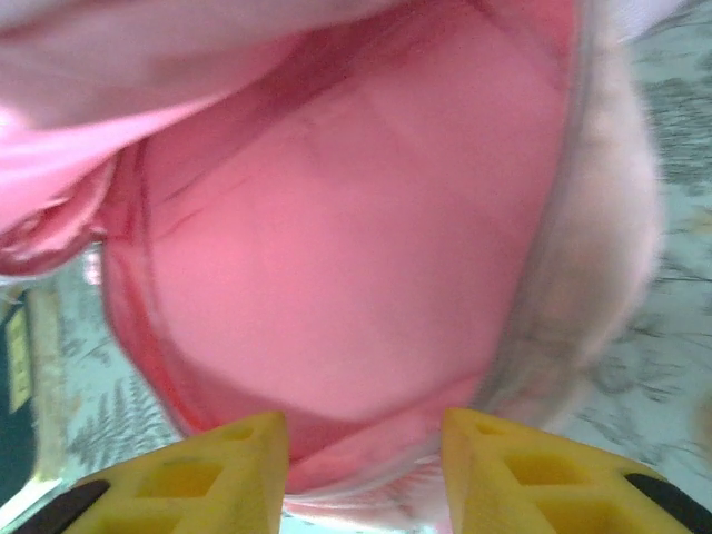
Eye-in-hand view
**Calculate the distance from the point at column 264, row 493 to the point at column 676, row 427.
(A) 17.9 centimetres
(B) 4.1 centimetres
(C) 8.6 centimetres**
A

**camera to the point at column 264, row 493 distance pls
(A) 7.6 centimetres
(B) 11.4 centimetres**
A

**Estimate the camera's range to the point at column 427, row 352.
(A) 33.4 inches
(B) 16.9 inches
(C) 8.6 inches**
C

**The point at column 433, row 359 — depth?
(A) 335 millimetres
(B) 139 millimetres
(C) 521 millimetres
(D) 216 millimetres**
D

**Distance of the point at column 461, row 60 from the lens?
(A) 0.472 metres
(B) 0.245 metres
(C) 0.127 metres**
B

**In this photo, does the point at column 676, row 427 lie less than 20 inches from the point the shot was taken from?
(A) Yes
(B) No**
A

